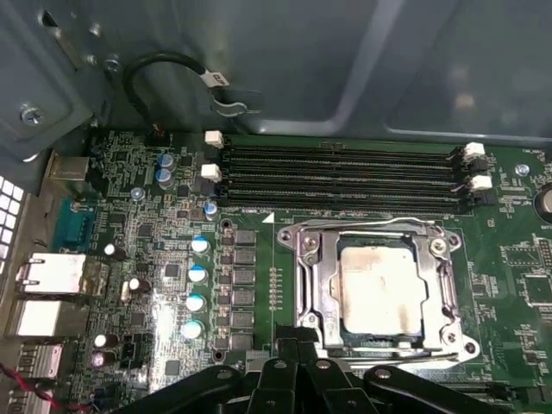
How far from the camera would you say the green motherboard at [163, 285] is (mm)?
That's 175 millimeters.
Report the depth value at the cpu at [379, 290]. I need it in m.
Looks like 0.173 meters.
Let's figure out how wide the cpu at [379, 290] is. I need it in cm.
Looks like 4.9 centimeters.
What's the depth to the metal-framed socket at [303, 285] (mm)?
It's 175 millimeters away.
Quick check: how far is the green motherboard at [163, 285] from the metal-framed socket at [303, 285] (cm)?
Close to 7.2 centimeters.
